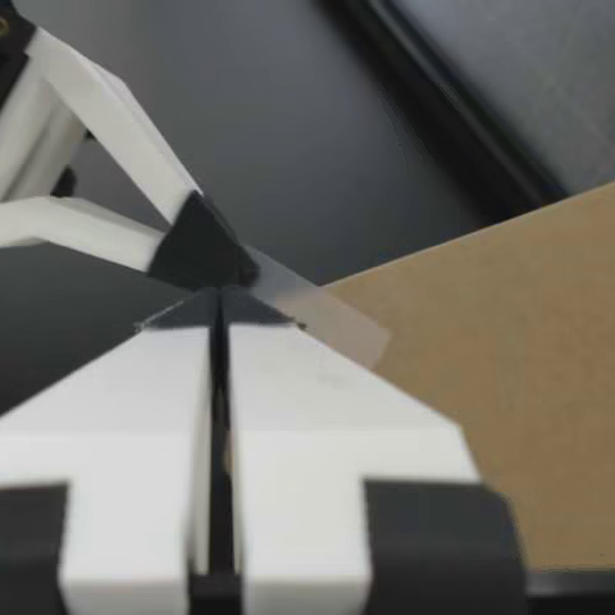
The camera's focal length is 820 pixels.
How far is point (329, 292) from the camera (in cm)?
24.7
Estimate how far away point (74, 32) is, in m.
0.479
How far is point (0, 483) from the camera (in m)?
0.063
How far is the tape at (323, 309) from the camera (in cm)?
23.4
